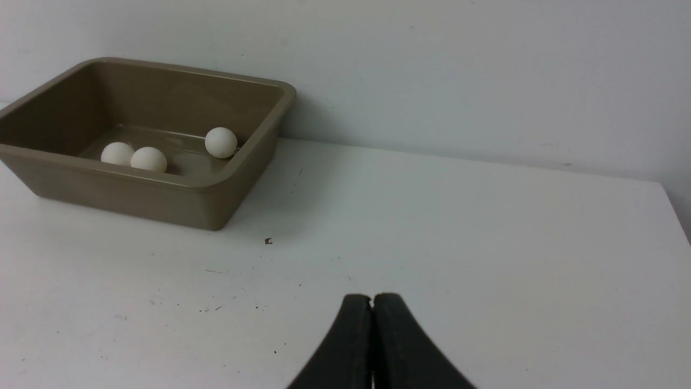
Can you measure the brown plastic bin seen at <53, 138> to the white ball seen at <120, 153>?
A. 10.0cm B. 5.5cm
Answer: A
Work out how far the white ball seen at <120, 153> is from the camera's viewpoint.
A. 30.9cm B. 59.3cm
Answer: B
